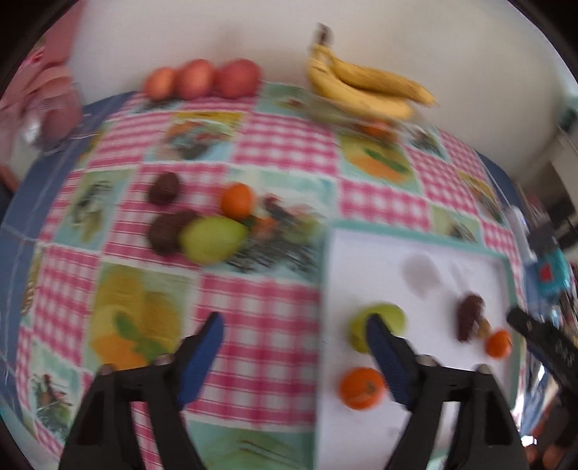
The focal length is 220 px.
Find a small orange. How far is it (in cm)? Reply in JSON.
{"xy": [237, 201], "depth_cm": 17.6}
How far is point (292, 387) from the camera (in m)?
0.149
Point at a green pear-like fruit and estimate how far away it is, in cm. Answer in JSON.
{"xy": [211, 239], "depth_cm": 15.4}
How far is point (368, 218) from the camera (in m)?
0.217
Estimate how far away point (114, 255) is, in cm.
16.6
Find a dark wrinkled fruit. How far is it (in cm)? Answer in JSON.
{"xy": [470, 322], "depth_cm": 16.4}
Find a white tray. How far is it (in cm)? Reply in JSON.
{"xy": [470, 250], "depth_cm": 20.1}
